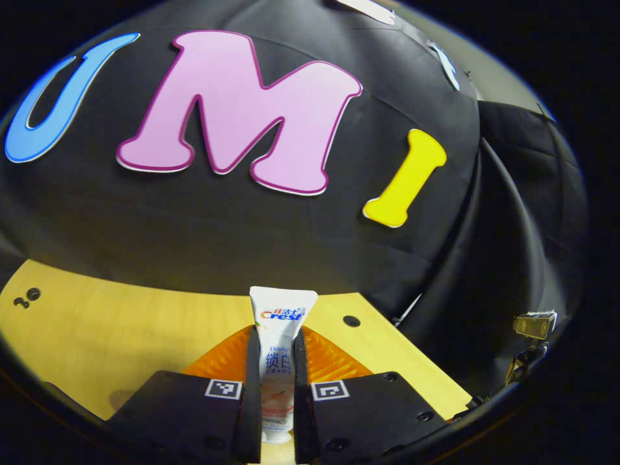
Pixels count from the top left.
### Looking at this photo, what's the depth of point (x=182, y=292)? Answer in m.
0.418 m

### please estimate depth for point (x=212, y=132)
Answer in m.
0.245 m

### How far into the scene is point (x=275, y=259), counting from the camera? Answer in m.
0.441 m

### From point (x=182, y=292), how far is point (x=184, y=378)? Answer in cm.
46.4 cm

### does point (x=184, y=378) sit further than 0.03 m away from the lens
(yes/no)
yes

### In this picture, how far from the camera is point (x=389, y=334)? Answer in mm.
479 mm

